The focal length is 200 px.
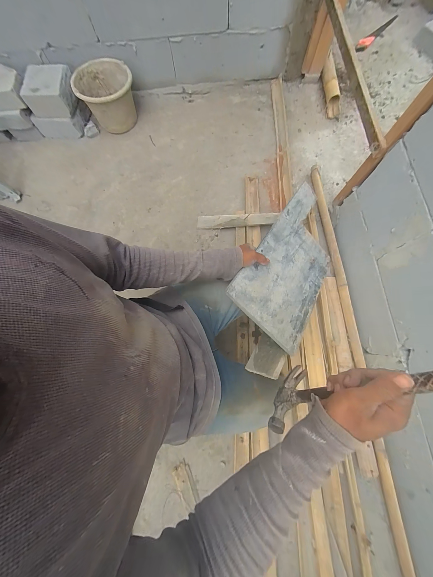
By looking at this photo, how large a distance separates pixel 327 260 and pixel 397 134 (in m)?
0.39

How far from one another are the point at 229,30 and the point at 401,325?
1.45m

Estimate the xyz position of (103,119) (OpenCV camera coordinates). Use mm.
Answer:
(-575, -858, 1030)

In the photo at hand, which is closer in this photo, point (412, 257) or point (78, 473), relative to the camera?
point (78, 473)

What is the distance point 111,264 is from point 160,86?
137.7 cm

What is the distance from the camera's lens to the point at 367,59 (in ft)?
3.92

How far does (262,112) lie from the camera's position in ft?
3.69

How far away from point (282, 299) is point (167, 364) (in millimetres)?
330

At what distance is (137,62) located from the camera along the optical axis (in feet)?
3.54

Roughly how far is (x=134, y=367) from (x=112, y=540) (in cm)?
15.1

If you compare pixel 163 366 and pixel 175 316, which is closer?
pixel 163 366

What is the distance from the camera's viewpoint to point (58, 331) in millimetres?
196

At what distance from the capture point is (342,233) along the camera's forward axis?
2.886ft

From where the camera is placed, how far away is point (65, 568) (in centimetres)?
14.3

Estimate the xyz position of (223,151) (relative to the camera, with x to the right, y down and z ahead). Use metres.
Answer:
(0.036, -0.713, 1.053)

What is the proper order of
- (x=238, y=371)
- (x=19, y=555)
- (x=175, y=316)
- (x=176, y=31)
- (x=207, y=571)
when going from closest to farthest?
(x=19, y=555) < (x=207, y=571) < (x=175, y=316) < (x=238, y=371) < (x=176, y=31)

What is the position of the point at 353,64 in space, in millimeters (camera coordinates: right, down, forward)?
(466, -763, 690)

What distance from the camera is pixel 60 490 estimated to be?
0.15 m

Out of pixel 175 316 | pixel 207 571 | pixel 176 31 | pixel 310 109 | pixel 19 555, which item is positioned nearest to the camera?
pixel 19 555

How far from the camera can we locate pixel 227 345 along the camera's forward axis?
83.3 cm

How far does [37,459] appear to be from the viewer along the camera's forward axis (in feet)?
0.47

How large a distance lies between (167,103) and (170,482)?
1799 mm

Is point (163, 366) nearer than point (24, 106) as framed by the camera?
Yes
